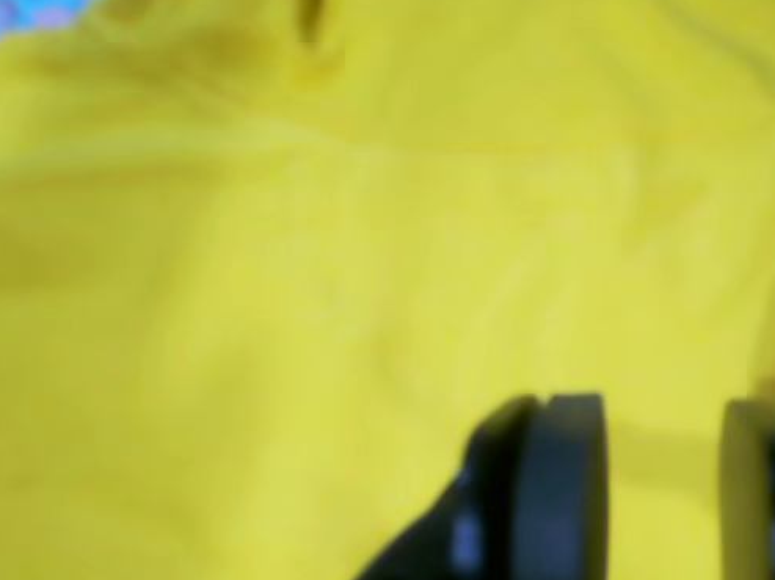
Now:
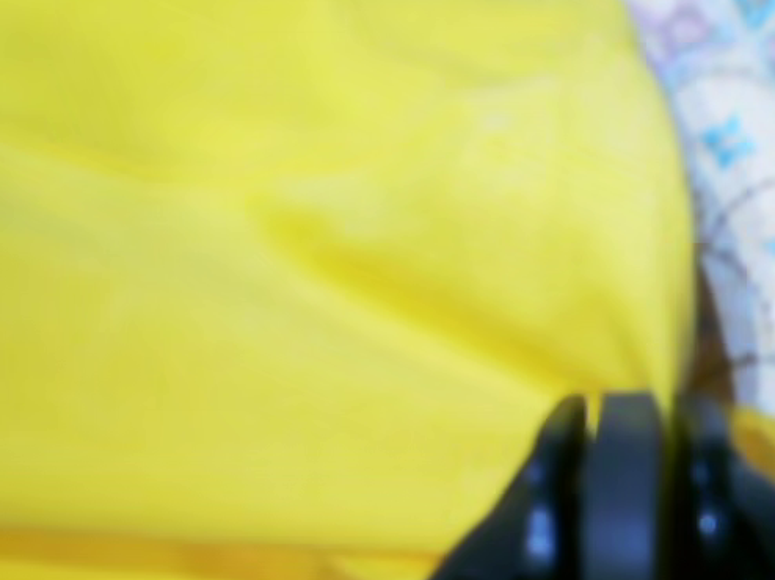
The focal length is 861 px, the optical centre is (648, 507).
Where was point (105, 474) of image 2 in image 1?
out of view
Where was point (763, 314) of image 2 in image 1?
out of view
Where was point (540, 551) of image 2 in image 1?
on the gripper
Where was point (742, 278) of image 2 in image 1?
out of view
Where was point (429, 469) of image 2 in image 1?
out of view
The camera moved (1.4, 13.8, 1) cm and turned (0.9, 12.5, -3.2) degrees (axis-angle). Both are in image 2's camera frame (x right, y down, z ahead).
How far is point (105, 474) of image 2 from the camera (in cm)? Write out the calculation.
In image 1: out of view, so can't triangulate
Depth ≈ 14.9 cm
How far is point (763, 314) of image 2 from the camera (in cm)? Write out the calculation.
In image 1: out of view, so can't triangulate
Depth ≈ 18.1 cm
